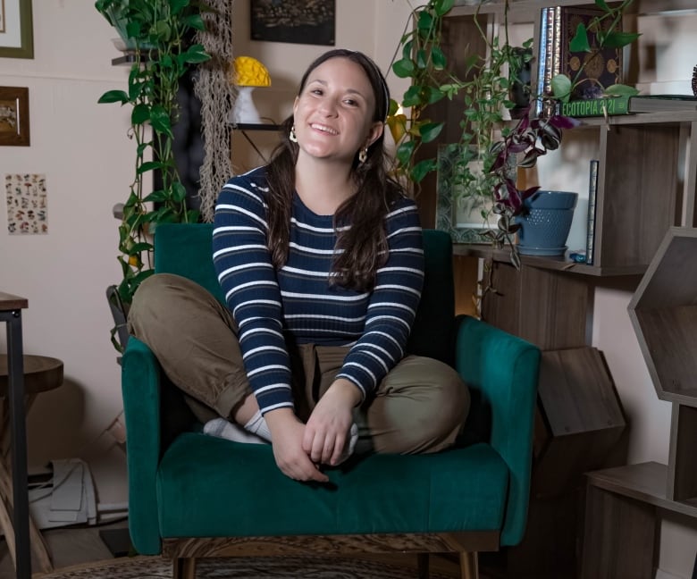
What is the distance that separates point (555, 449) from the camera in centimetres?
227

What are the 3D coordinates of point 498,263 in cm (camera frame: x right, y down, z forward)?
(38, -7, 238)

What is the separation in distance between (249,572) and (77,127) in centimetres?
135

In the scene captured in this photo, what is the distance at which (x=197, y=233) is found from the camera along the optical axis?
6.92 feet

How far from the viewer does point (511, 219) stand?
2.29m

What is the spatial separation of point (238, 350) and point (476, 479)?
497 mm

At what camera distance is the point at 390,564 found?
2.45 metres

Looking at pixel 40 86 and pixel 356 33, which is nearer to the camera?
pixel 40 86

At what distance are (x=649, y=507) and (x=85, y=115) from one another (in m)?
1.87

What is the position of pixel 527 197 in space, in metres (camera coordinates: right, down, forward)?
(0.43, -0.22, 2.25)

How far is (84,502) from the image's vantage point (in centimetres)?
275

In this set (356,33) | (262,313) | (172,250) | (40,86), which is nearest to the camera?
(262,313)

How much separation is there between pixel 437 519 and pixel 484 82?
3.82ft

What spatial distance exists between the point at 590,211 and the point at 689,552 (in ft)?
2.90

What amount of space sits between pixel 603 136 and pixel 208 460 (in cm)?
112

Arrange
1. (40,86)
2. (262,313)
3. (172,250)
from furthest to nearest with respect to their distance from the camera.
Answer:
(40,86) → (172,250) → (262,313)

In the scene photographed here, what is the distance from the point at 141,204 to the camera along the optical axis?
2.67 metres

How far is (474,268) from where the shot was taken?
2.73 meters

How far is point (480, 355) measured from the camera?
6.24 feet

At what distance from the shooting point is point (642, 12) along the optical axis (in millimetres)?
2293

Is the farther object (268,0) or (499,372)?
(268,0)

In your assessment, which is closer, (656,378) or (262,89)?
(656,378)

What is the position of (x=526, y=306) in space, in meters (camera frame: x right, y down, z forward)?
(0.44, 0.04, 2.32)
